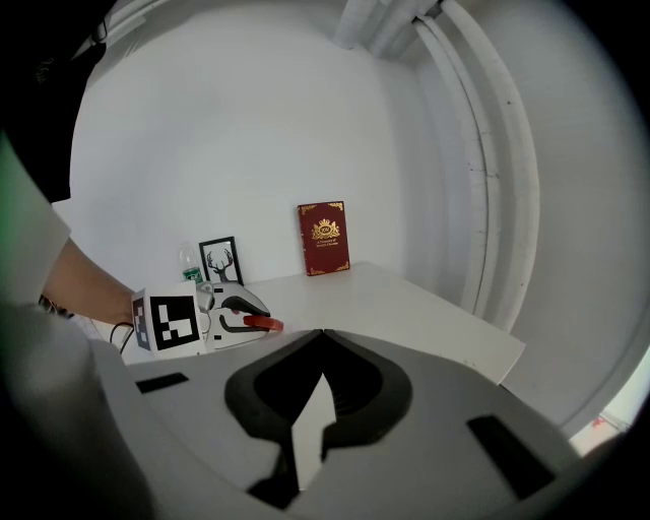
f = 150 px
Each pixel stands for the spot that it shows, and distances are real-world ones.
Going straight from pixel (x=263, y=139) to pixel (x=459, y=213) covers 1028 mm.
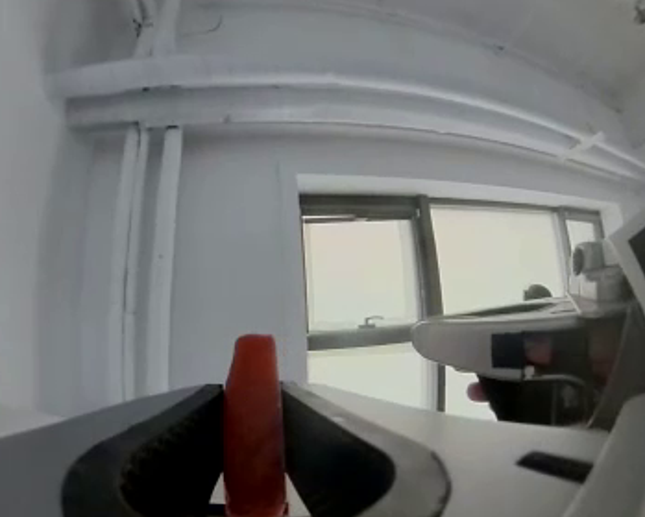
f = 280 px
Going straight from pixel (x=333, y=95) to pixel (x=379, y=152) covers 510 mm.
